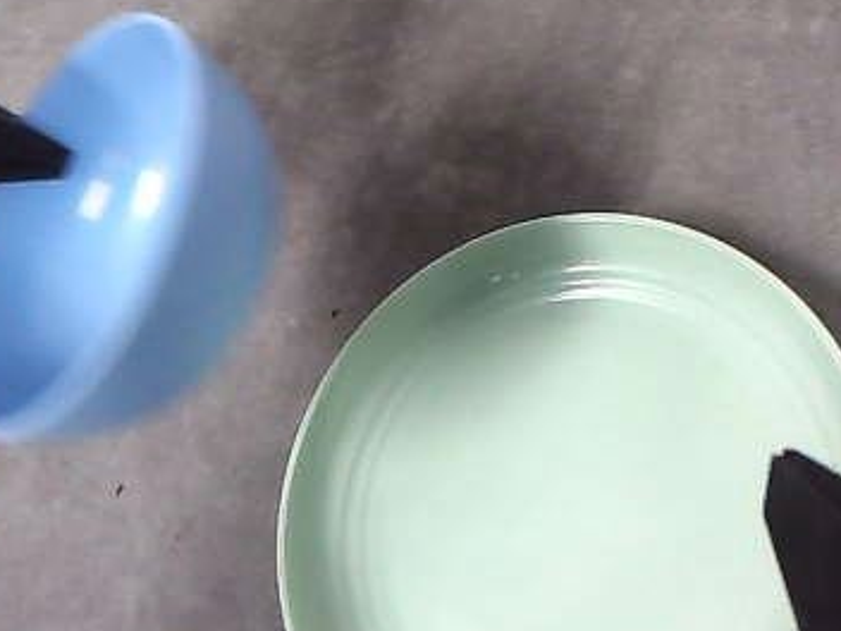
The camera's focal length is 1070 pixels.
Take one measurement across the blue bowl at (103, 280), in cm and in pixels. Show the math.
Real size ≈ 12.6 cm
Edges: (15, 438), (216, 68)
Size in the image = √((216 − 15)² + (438 − 68)²) = 421 px
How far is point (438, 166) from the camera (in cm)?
45.6
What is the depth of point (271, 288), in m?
0.470
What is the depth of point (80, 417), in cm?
30.9
